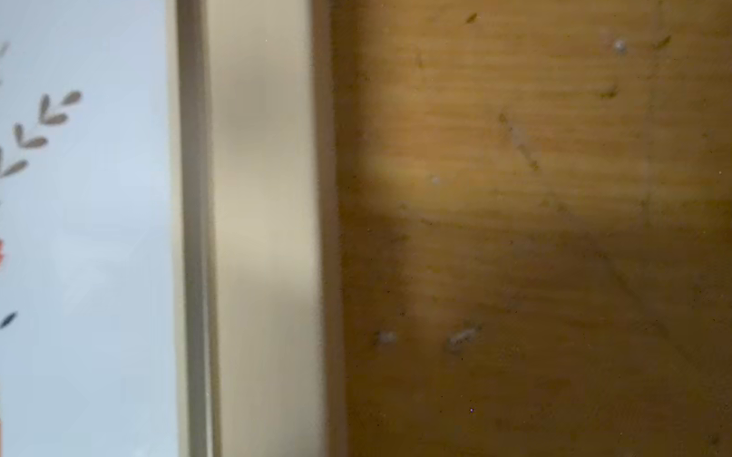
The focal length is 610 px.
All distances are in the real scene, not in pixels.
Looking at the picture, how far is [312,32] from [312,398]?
0.162 ft

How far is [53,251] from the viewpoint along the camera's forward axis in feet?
0.32

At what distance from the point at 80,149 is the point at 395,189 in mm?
54

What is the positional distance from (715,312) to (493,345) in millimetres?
29

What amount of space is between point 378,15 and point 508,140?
28 millimetres

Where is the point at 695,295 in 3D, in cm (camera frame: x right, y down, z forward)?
(4.5, 0.9, 9.8)

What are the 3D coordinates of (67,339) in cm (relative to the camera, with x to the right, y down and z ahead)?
(-5.2, 1.8, 9.8)

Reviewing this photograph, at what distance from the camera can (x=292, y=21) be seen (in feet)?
0.29

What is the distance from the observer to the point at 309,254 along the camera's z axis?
8.6cm

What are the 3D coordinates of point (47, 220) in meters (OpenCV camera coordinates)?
(-0.056, -0.001, 0.099)

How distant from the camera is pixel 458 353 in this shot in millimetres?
98

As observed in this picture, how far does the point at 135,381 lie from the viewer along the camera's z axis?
0.10 metres

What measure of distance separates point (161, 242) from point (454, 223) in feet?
0.16

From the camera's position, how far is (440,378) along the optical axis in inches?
3.87

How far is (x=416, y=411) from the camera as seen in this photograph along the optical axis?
9.8cm

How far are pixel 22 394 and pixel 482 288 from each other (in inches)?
3.12

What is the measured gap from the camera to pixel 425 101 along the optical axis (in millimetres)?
102

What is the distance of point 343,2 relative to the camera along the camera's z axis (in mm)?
103
